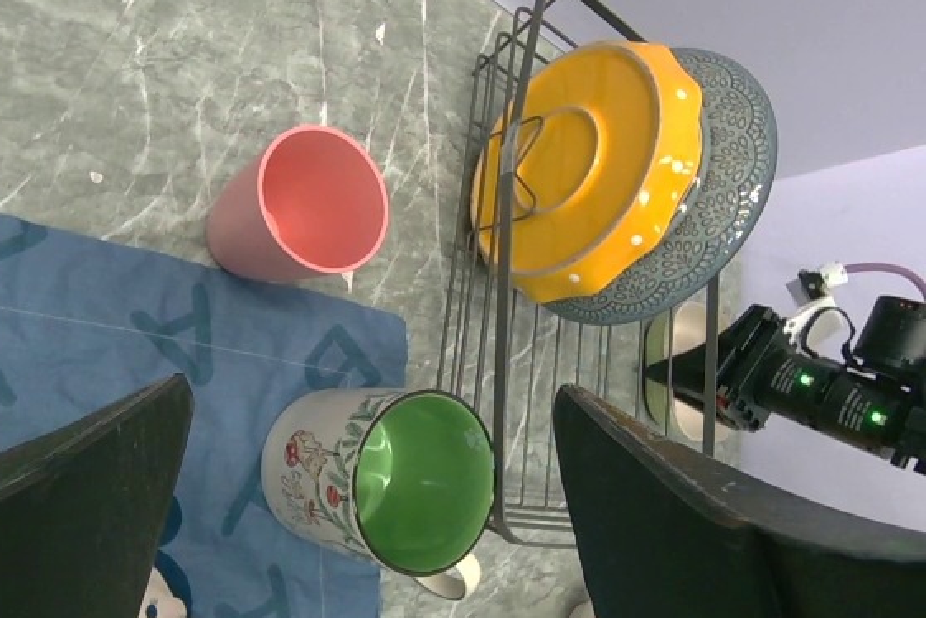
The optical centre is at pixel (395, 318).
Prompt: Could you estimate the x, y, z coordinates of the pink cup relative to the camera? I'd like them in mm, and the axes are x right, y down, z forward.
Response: -57, -65, 403

